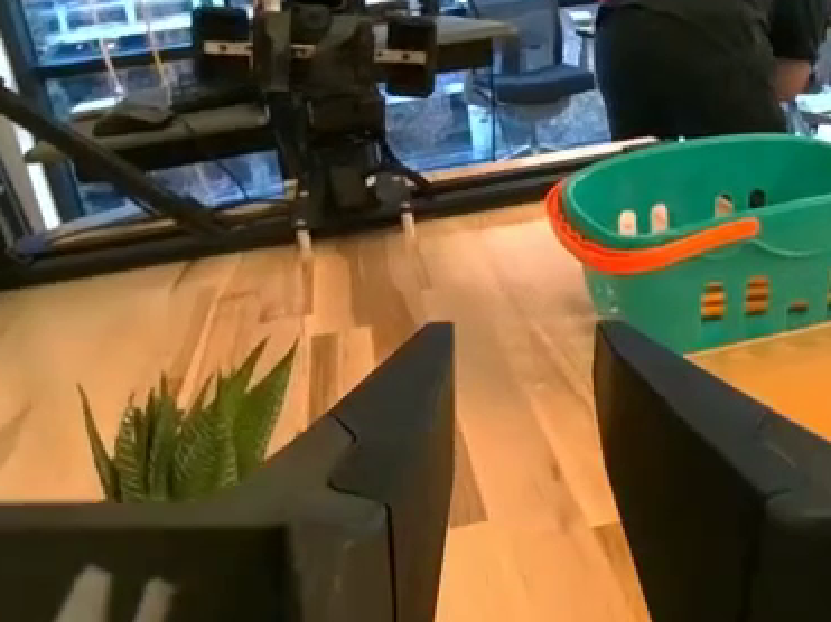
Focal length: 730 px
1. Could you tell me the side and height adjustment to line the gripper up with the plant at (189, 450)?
10.3 centimetres to the left and 9.9 centimetres down
